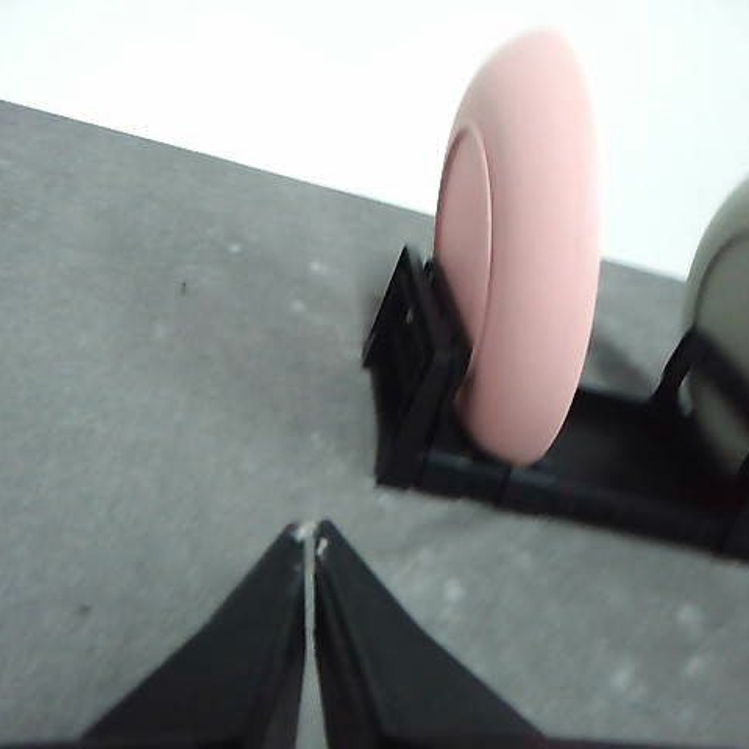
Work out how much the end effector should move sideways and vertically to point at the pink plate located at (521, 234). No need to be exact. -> 8 centimeters right, then 3 centimeters up
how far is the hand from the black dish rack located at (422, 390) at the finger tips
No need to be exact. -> 21 centimeters
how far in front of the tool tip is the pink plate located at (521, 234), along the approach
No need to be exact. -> 17 centimeters
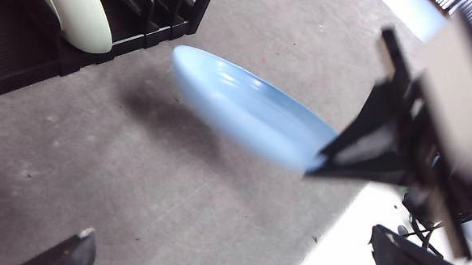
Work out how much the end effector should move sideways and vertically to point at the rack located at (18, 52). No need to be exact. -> 24 centimeters left, then 3 centimeters up
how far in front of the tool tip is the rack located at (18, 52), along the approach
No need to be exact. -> 31 centimeters
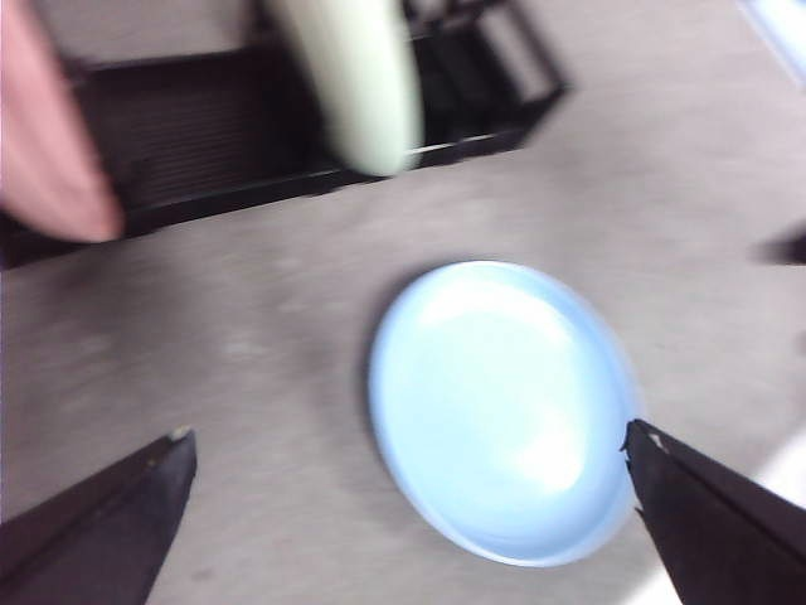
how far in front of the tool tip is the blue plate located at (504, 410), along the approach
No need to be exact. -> 25 centimeters
